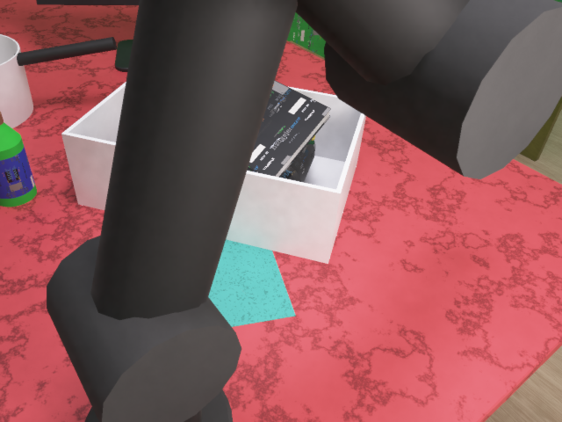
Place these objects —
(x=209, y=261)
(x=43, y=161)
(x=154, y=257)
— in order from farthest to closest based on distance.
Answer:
(x=43, y=161), (x=209, y=261), (x=154, y=257)

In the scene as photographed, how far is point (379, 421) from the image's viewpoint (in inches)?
20.35

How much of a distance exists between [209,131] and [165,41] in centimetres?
4.8

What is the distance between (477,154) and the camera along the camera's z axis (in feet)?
0.95

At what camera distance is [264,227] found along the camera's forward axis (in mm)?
679

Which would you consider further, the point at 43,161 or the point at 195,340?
the point at 43,161

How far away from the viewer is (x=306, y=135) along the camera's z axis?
2.276 feet

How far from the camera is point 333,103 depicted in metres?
0.82

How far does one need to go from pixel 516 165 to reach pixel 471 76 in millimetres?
743

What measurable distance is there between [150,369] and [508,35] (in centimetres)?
27.5

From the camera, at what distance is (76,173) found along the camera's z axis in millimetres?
714

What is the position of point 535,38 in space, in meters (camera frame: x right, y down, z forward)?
(0.129, -0.088, 0.258)

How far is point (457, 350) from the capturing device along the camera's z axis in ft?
1.94

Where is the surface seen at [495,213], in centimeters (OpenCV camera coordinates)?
(34.1, 0.3, 80.3)

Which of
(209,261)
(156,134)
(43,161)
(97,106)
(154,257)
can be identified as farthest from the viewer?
(43,161)

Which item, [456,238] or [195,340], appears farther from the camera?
[456,238]

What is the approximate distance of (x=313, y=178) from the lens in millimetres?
837

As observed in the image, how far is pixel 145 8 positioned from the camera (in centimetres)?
24.9

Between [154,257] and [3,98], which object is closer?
[154,257]

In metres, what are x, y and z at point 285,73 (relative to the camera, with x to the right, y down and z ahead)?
(0.011, -0.316, 1.163)

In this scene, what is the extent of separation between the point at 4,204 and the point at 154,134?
1.897ft

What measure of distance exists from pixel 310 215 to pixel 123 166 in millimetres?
386

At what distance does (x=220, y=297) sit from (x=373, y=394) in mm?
214
